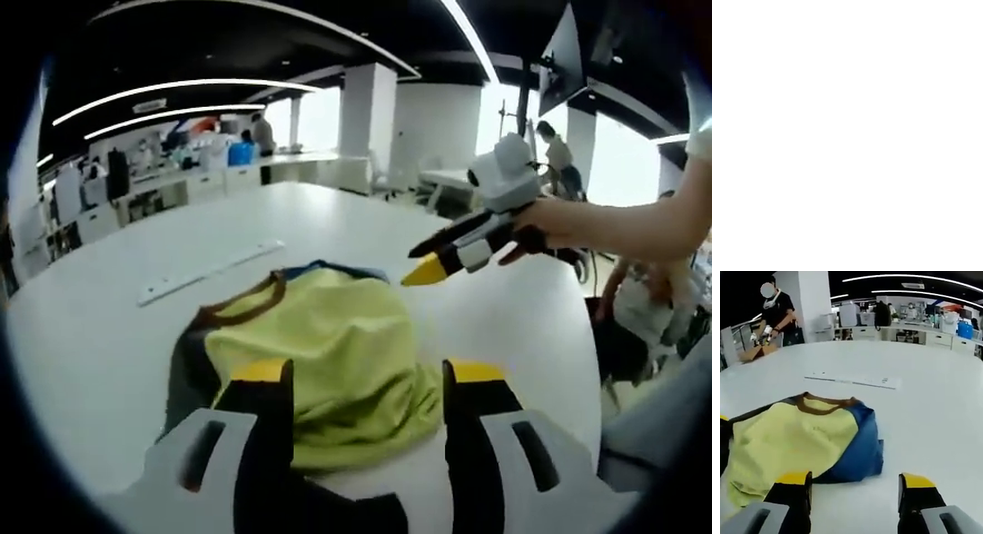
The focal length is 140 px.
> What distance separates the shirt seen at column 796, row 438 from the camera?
17.5 cm
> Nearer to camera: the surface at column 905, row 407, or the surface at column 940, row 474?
the surface at column 940, row 474
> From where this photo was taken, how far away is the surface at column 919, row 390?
31.5 cm
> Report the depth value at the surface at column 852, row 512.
12.1 cm
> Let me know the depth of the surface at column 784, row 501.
6.0 cm
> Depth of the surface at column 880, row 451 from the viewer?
16.9 cm
